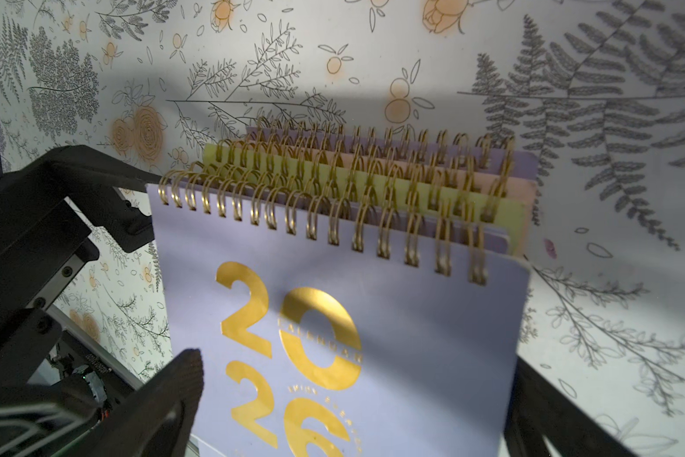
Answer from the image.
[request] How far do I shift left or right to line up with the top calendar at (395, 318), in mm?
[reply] Right by 16 mm.
